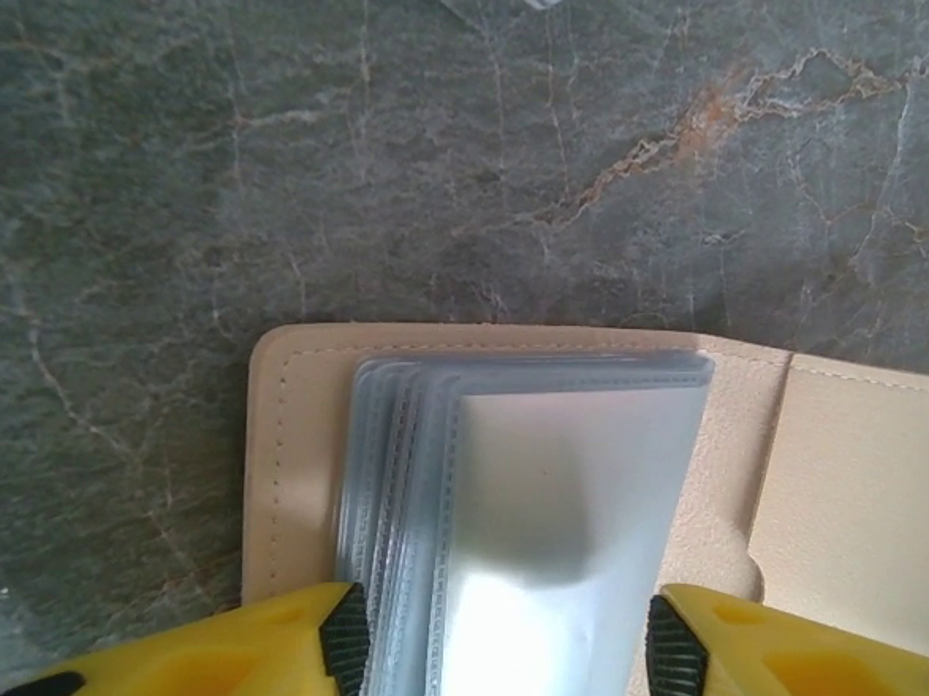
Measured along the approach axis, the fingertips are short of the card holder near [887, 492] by 1.5 inches.
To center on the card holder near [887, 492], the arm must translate right.
